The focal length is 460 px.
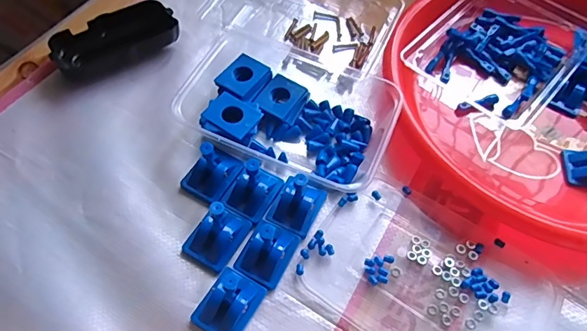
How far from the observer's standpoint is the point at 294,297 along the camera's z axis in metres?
0.318

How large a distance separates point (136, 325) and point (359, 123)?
23.4 cm

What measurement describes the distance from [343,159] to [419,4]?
0.184 meters

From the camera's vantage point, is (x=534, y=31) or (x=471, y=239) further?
(x=534, y=31)

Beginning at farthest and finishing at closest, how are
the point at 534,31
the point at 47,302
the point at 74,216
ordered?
the point at 534,31, the point at 74,216, the point at 47,302

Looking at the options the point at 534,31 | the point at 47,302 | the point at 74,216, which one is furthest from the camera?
the point at 534,31

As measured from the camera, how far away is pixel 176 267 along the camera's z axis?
12.67 inches

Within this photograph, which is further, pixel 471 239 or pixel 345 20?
pixel 345 20

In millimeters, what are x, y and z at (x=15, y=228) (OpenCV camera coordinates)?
(-200, 46, 328)

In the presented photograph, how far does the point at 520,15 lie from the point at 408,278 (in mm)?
309

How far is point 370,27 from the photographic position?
47.0 centimetres

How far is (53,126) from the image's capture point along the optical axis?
0.379 metres

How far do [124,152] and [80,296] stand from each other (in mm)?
119

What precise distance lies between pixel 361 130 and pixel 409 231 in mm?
96

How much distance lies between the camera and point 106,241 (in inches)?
12.97

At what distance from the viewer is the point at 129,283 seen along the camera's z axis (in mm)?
313

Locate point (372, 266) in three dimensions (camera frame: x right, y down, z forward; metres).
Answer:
(0.056, 0.072, 0.326)

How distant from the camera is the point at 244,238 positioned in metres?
0.335

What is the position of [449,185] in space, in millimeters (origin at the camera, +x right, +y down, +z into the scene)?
(127, 16, 371)

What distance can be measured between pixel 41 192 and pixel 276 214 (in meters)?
0.179

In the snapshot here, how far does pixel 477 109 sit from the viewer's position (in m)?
0.411

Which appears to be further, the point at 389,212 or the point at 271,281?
the point at 389,212

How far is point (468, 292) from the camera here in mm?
320
